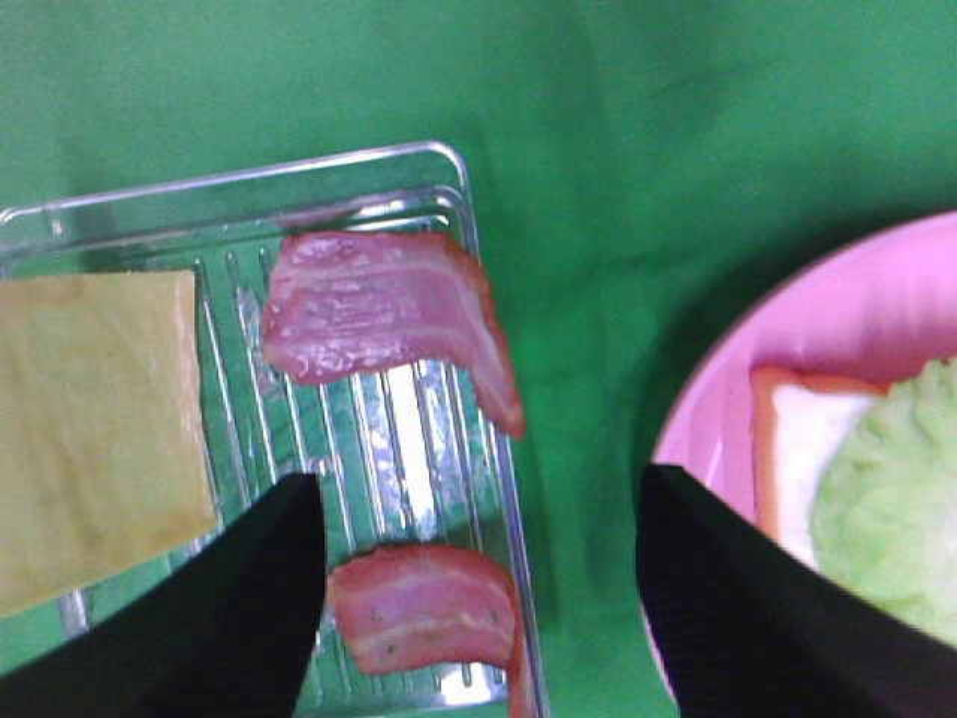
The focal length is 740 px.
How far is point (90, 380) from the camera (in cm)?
21.9
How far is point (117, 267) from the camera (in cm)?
24.7
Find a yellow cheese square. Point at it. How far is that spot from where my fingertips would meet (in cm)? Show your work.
Where the fingertips would meet: pixel (474, 519), depth: about 12.1 cm
Yellow cheese square: pixel (105, 485), depth: about 22.1 cm
Forward = object depth - fingertip depth = 22.1 - 12.1 = 10.0 cm
Right of the fingertips: about -11.0 cm
Down from the fingertips: about 1.6 cm
Total distance = sqrt(forward^2 + right^2 + down^2) = sqrt(10.0^2 + (-11.0)^2 + 1.6^2) = 15.0 cm
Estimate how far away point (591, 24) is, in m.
0.233
